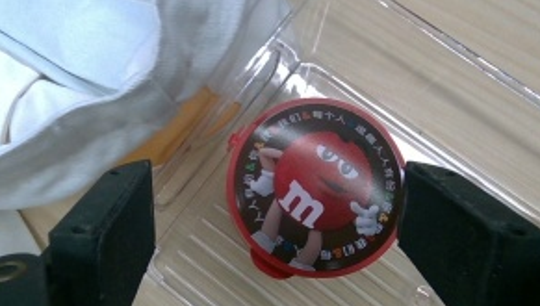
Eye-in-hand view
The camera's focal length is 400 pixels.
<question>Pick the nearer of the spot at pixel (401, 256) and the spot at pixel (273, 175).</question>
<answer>spot at pixel (273, 175)</answer>
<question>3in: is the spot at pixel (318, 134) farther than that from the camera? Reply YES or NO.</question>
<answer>YES</answer>
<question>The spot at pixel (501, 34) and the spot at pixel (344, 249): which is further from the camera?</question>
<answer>spot at pixel (501, 34)</answer>
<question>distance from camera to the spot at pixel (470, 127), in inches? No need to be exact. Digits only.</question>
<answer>9</answer>
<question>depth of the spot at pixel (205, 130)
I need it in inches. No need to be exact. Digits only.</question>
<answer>8</answer>
